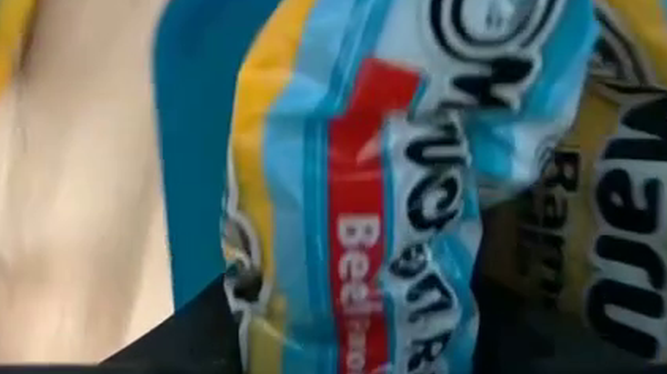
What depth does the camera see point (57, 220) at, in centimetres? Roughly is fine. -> 16
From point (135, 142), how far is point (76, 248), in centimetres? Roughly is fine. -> 4
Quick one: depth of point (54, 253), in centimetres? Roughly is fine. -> 16
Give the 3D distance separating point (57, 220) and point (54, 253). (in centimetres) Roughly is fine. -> 1
